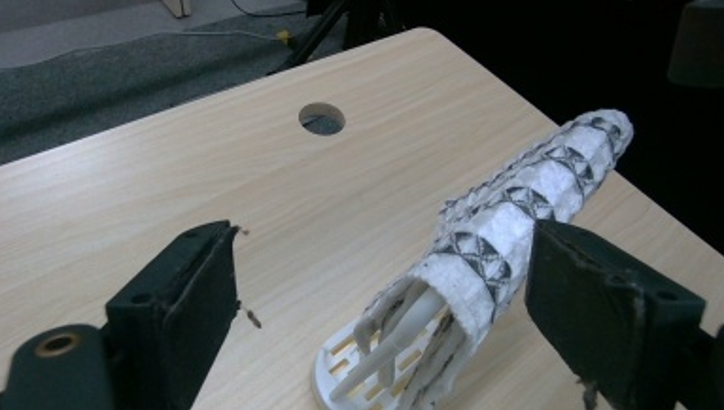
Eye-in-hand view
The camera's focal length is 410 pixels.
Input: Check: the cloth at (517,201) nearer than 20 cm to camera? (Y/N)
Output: Y
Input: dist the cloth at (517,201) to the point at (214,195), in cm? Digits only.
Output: 27.6
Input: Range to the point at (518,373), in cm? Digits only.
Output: 31.5
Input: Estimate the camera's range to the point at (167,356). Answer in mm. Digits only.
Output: 60
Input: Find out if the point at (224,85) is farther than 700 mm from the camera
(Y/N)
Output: Y
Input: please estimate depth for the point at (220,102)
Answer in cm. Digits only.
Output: 42.0
